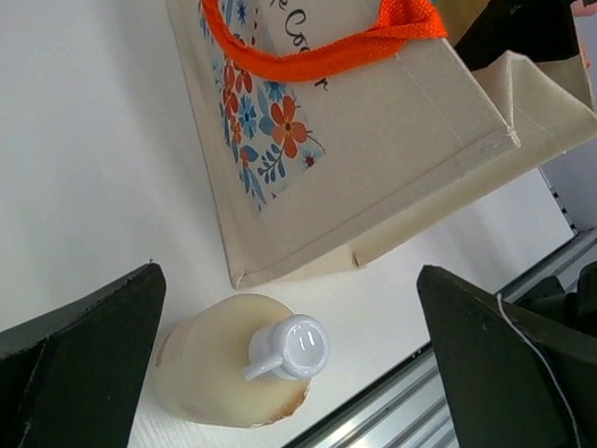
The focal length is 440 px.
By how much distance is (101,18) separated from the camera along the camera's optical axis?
0.407 m

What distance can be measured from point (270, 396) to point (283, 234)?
138mm

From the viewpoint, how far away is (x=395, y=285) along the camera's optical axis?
47.9cm

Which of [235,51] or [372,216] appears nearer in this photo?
[372,216]

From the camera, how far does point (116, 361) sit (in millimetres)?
111

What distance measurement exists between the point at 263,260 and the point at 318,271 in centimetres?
7.6

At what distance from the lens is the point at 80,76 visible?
1.241ft

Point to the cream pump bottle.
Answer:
(235, 370)

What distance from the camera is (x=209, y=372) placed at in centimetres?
23.9

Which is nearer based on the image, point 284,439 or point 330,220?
point 330,220

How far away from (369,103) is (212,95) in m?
0.219

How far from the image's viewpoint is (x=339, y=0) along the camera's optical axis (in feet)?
0.747

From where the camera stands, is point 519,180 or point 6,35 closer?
point 6,35

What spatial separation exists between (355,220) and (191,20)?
0.927ft

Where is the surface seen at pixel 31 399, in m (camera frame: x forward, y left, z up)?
(0.076, 0.046, -0.031)

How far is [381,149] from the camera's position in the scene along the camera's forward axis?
247 millimetres

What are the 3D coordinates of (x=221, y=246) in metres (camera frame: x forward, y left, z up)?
(0.393, 0.068, -0.020)

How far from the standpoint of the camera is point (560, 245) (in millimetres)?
676
